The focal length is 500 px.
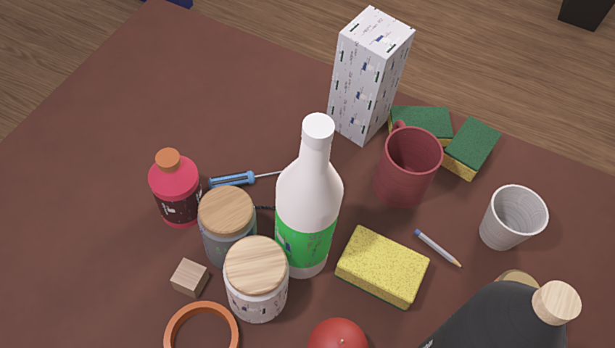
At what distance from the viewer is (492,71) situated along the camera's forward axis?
1798 millimetres

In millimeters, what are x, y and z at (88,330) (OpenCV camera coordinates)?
(-282, 201, 638)

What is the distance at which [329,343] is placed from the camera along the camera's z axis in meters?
0.582

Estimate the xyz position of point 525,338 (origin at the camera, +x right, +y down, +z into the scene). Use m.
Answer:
(0.175, 0.132, 0.397)

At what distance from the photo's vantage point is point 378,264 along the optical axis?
2.192 feet

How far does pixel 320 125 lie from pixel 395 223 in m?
0.337

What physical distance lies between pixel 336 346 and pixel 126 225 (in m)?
0.351

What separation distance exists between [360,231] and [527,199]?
0.810 ft

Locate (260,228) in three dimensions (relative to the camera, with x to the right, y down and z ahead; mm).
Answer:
(-69, 81, 730)

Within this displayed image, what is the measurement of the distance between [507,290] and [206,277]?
39.7 centimetres

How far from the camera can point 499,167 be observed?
817mm

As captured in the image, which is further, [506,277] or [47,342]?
[47,342]

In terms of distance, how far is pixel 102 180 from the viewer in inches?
29.76

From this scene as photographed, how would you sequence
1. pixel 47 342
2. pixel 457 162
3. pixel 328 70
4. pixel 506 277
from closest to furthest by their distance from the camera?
pixel 506 277, pixel 47 342, pixel 457 162, pixel 328 70

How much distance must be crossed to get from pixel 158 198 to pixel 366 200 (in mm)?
310

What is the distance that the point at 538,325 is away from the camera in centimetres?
38.7

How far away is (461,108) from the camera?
1694 mm

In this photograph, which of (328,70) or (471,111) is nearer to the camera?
(328,70)

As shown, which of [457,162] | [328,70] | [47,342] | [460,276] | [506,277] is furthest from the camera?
[328,70]

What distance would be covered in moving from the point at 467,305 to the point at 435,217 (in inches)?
12.24

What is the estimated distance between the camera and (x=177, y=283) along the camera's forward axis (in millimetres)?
643

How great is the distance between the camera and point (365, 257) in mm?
673

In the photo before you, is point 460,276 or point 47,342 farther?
point 460,276
